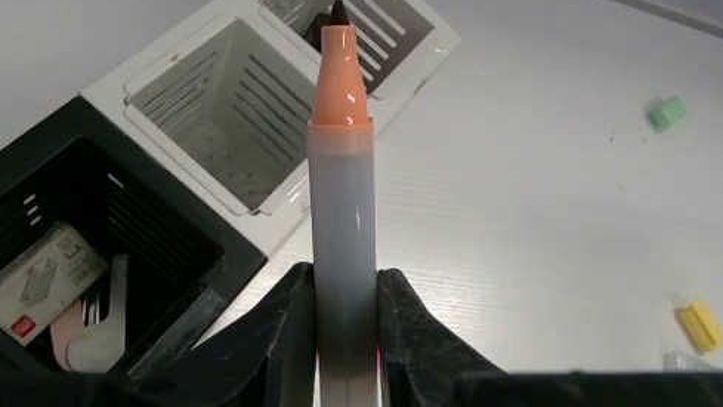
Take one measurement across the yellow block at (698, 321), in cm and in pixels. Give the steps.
True size ≈ 4.0 cm
Edge pixels: (689, 306), (714, 348)
Size in the image = √((714 − 689)² + (348 − 306)²) = 49 px
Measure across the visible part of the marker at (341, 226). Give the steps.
True size ≈ 1.3 cm
Edge pixels: (312, 227), (374, 225)
Size in the image = √((374 − 312)² + (227 − 225)²) = 62 px
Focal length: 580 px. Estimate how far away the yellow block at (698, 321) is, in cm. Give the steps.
Distance from the camera = focal length × true size ÷ size in the image = 580 × 4.0 ÷ 49 = 47.3 cm
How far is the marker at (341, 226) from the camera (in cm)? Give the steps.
Distance from the camera = focal length × true size ÷ size in the image = 580 × 1.3 ÷ 62 = 12.2 cm
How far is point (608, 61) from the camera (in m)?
0.60
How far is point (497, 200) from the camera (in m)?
0.47
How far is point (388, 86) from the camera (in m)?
0.31
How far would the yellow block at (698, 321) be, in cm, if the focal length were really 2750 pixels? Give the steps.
Distance from the camera = focal length × true size ÷ size in the image = 2750 × 4.0 ÷ 49 = 224.5 cm
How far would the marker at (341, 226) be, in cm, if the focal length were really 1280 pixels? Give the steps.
Distance from the camera = focal length × true size ÷ size in the image = 1280 × 1.3 ÷ 62 = 26.8 cm
